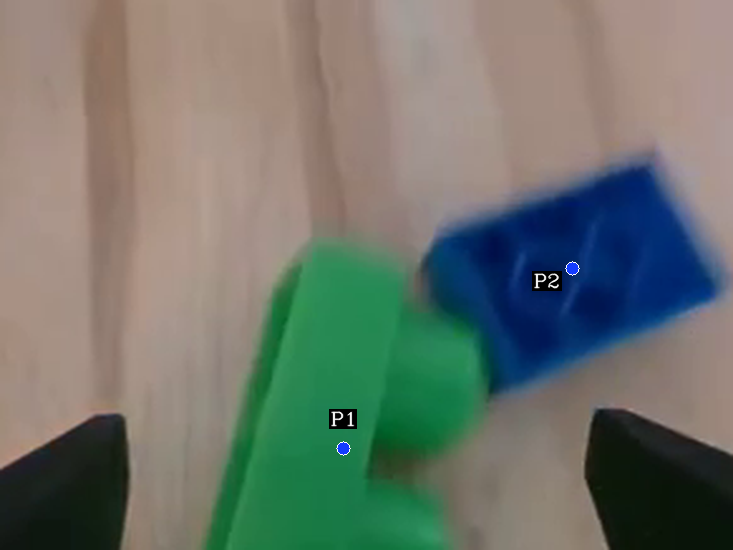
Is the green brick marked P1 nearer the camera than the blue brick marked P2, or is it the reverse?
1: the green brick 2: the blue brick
1
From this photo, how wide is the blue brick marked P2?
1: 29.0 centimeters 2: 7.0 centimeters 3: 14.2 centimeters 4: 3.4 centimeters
4
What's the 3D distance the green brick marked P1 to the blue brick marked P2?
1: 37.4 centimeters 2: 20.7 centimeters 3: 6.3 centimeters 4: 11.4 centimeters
3
